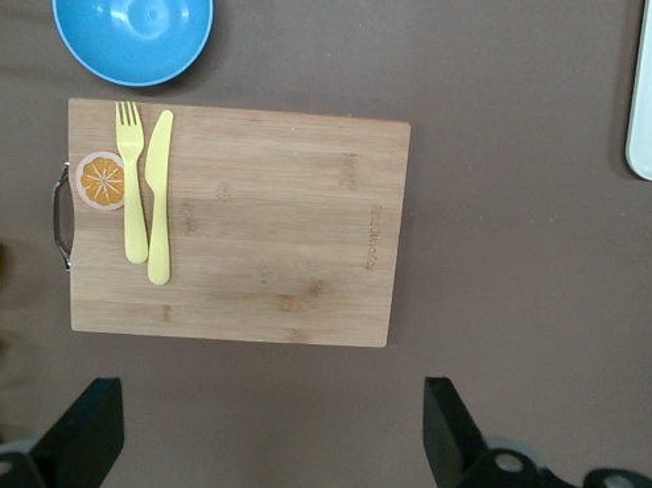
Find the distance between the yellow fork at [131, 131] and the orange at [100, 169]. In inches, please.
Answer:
1.9 inches
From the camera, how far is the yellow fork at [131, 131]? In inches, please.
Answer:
19.0 inches
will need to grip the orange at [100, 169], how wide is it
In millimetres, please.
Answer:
46 millimetres
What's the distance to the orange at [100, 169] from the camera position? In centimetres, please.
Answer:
49.0 centimetres
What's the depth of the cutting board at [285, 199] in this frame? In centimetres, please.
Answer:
50.7 centimetres
